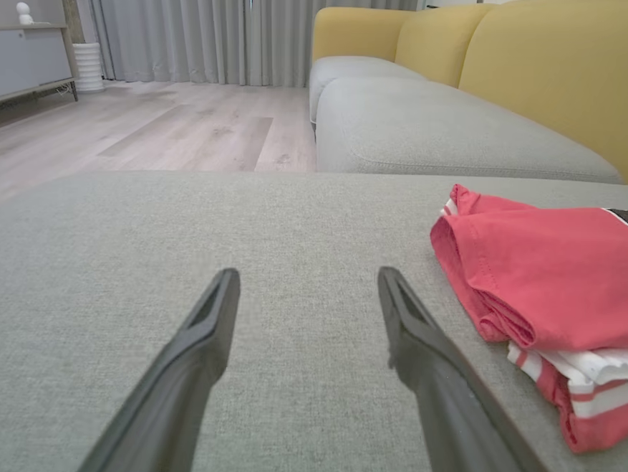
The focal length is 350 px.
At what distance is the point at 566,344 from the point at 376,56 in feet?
9.090

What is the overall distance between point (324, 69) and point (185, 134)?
2.732 ft

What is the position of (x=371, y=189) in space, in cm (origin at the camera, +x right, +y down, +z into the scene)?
(6.3, -5.2, 39.3)

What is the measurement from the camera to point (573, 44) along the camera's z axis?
34.69 inches

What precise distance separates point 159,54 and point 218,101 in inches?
47.80

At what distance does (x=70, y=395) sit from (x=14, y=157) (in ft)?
6.044

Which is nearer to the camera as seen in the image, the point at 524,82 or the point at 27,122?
the point at 524,82

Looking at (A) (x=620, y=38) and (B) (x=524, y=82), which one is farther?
(B) (x=524, y=82)

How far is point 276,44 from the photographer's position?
3.324 m

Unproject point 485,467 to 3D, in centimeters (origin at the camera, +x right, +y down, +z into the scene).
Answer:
(2.7, 3.6, 5.3)

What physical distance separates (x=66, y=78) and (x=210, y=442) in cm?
303.3

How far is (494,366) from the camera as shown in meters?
0.189

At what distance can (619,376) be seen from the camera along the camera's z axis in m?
0.160

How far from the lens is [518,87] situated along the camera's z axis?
1099mm

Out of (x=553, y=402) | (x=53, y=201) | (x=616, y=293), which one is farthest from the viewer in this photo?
(x=53, y=201)

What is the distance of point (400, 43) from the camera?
2.456m

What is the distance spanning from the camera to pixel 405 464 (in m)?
0.148

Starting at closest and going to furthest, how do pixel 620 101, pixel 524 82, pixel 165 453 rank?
pixel 165 453 < pixel 620 101 < pixel 524 82

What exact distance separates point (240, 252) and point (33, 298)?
0.458 ft

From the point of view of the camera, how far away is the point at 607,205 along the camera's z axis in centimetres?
37.7

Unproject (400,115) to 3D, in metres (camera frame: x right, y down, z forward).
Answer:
(0.199, -0.277, 0.816)

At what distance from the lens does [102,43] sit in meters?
3.272

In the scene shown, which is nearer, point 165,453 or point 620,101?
point 165,453
